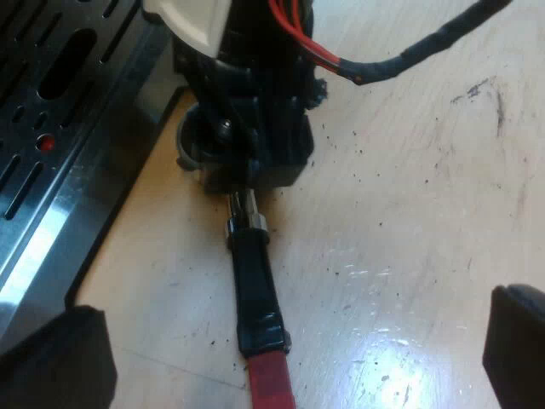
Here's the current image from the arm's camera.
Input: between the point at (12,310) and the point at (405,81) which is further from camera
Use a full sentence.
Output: Between the point at (12,310) and the point at (405,81), the object deeper in the scene is the point at (405,81).
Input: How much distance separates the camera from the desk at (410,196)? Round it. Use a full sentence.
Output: The distance from the camera to the desk at (410,196) is 32 cm.
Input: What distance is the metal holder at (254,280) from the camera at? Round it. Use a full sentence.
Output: The distance from the camera to the metal holder at (254,280) is 30 cm.
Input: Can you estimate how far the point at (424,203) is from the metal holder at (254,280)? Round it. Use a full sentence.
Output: The Euclidean distance from the metal holder at (254,280) to the point at (424,203) measures 12 cm.
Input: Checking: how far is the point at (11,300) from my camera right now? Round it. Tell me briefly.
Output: The point at (11,300) sits 26 cm from the camera.
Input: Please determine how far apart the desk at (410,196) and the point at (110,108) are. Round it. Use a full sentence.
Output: The distance of the desk at (410,196) from the point at (110,108) is about 19 cm.
